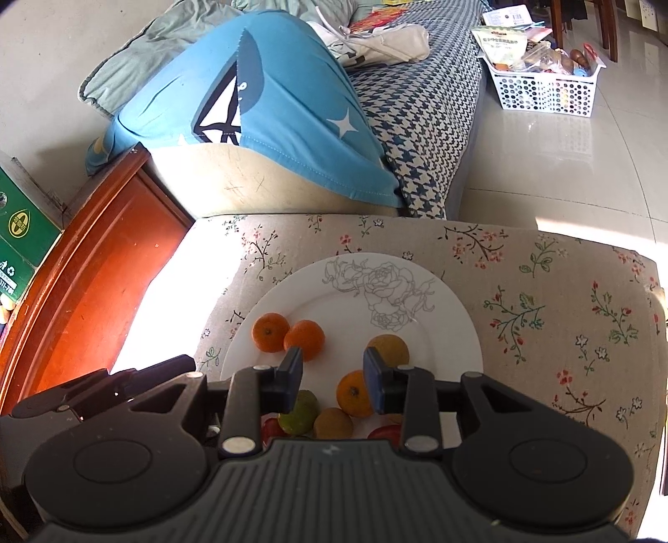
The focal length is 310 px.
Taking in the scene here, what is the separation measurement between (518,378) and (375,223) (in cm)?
18.0

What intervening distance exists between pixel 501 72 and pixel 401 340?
3.223 ft

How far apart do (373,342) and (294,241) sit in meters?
0.158

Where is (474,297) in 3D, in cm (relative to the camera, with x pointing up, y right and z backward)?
(-1.2, 10.5, -20.8)

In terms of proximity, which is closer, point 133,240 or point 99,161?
point 133,240

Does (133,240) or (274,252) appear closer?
(274,252)

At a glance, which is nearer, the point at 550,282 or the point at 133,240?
the point at 550,282

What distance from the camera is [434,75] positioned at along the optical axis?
0.440 m

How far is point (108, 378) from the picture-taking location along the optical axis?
0.153 metres

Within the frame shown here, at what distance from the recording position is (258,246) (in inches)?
13.35

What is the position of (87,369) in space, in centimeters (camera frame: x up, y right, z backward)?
(-12.6, -34.4, -33.0)

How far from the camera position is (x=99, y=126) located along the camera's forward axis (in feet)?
1.692

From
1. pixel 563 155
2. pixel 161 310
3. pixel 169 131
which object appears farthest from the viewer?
pixel 563 155

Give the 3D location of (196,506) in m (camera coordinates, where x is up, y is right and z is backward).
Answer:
(-0.037, -0.022, -0.037)

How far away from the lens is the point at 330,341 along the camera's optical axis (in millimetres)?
237

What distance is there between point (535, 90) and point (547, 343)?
0.973 metres

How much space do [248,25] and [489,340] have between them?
0.292m

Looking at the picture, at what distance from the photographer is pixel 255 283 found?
312 mm

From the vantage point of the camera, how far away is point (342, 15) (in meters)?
0.841

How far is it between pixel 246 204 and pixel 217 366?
0.653ft

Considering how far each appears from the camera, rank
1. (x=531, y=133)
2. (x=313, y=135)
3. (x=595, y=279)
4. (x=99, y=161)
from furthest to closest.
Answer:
(x=531, y=133), (x=99, y=161), (x=313, y=135), (x=595, y=279)

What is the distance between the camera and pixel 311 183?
28.6 centimetres

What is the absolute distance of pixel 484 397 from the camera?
0.236ft
